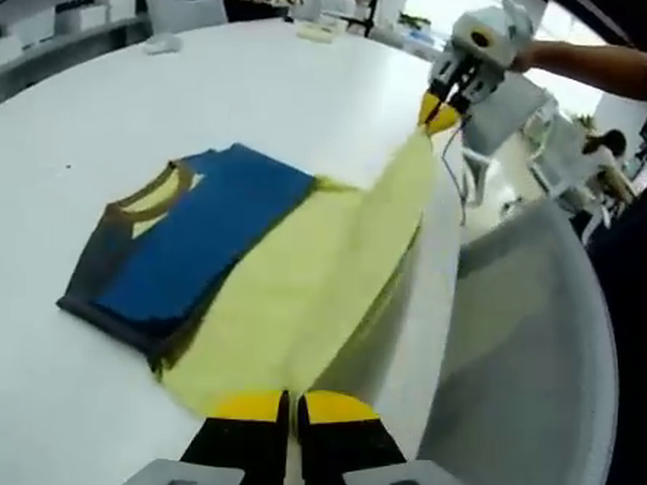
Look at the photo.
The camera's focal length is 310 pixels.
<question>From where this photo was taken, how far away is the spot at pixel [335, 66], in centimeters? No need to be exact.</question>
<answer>Approximately 95 cm.</answer>
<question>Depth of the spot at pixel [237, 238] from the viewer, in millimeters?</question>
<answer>The depth is 333 mm.</answer>
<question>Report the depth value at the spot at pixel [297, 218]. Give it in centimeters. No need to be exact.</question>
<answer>Somewhere near 38 cm.</answer>
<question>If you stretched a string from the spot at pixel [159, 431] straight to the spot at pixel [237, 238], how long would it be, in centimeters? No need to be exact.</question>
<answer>I get 22 cm.</answer>
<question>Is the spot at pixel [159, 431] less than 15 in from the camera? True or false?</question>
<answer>true</answer>
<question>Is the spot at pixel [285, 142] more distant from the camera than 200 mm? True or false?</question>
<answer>true</answer>
